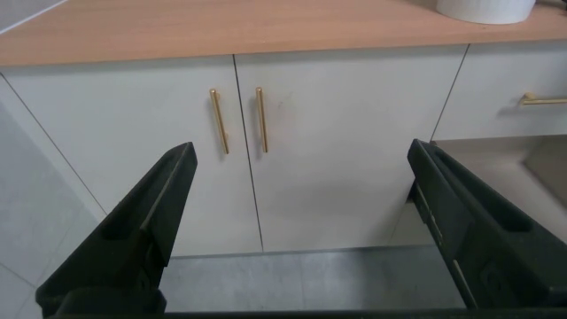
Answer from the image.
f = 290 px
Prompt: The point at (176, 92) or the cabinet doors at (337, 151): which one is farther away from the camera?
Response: the cabinet doors at (337, 151)

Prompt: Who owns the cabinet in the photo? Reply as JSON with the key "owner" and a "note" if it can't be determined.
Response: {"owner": null, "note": "The photo can't show who owns the cabinet."}

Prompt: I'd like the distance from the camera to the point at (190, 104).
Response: 53.2cm

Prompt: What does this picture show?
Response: A gripper's two dark fingers are in front of a white cabinet with brass-colored handles and a wood-toned countertop, above a gray floor.

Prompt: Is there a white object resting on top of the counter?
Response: Yes, at the upper right.

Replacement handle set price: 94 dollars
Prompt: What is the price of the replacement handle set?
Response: The replacement handle set costs 94 dollars.

